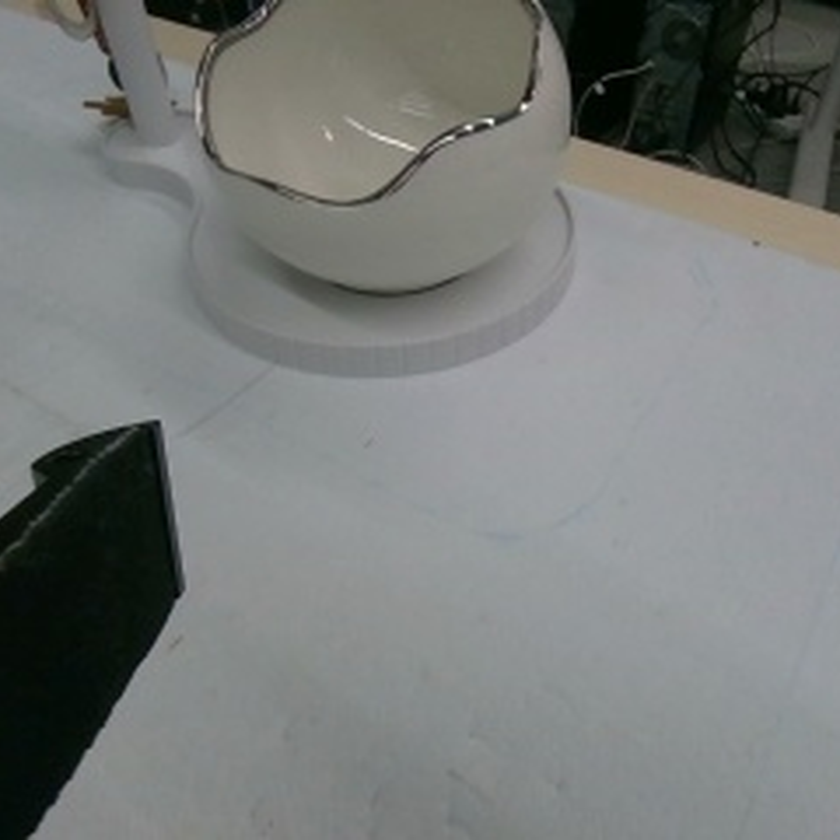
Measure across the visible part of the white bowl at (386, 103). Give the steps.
Real size: about 12.4 cm
Edges: (208, 147), (565, 147)
Size in pixels = 565 - 208 = 357 px
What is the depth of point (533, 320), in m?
0.298
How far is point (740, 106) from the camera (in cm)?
178.5
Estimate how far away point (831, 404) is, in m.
0.272
